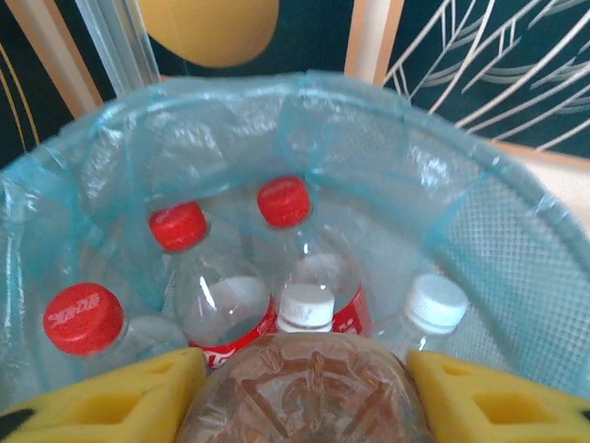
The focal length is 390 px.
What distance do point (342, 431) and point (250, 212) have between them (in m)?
0.175

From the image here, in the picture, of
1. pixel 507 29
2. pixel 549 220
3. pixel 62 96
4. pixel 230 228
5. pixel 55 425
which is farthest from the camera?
pixel 62 96

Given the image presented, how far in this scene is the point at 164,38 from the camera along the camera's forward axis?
1.387 ft

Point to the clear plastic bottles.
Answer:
(222, 295)

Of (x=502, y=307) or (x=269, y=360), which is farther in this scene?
(x=502, y=307)

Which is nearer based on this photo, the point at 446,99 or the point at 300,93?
the point at 300,93

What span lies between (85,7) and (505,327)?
43.3cm

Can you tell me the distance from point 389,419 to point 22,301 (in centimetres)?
16.6

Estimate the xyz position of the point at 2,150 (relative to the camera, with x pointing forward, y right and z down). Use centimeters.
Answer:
(32.7, -24.5, -5.9)

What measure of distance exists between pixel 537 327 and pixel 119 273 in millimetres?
212

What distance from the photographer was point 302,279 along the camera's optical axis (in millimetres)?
254

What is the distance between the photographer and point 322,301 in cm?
21.2

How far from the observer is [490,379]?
2.89 inches

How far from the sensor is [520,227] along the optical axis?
0.164 meters

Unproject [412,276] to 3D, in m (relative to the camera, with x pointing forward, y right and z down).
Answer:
(0.230, 0.070, 0.032)

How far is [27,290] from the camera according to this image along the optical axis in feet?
0.556

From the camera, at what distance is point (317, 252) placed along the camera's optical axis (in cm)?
25.6

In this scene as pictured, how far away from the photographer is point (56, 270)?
181 mm

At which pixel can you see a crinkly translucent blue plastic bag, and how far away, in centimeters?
[399, 155], 19.3 centimeters
